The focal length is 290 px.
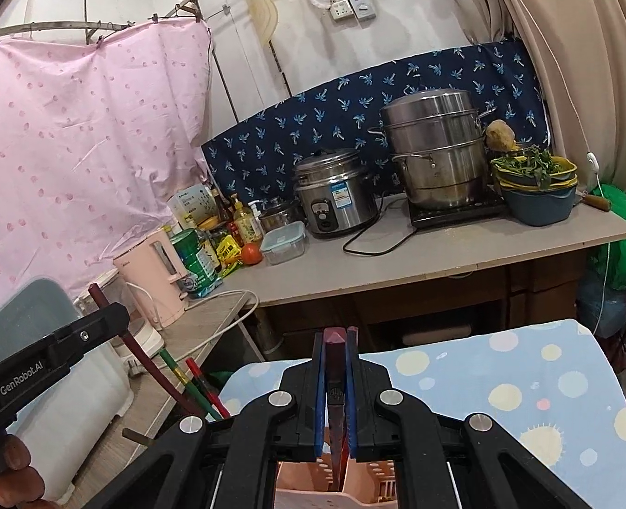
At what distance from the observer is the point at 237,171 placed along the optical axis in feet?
4.117

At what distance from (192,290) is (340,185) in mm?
574

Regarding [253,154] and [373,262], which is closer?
[373,262]

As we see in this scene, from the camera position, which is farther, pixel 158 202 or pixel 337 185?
pixel 158 202

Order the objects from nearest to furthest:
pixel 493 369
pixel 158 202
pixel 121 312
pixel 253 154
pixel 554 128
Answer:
pixel 121 312
pixel 493 369
pixel 554 128
pixel 158 202
pixel 253 154

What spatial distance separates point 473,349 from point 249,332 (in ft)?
2.062

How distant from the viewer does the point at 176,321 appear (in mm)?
734

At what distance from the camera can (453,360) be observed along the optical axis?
1.248ft

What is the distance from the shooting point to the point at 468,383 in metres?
0.331

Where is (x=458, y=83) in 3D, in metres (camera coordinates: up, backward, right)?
(0.647, -0.832, 0.520)

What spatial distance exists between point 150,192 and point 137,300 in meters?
0.500

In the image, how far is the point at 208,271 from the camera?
2.969 ft

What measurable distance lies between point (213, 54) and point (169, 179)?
668 millimetres

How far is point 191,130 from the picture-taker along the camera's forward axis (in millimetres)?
1121

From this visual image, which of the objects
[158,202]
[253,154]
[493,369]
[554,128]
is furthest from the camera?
[253,154]

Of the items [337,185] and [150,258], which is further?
[337,185]

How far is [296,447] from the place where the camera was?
0.191 feet

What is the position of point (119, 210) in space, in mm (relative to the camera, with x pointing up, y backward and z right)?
(153, -787, -643)

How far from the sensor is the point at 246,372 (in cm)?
54.9

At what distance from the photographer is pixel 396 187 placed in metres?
1.133

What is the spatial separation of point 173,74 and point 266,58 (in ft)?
1.372

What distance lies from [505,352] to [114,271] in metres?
0.834

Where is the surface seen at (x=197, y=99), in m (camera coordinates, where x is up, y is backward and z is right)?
(0.711, -1.108, -0.539)
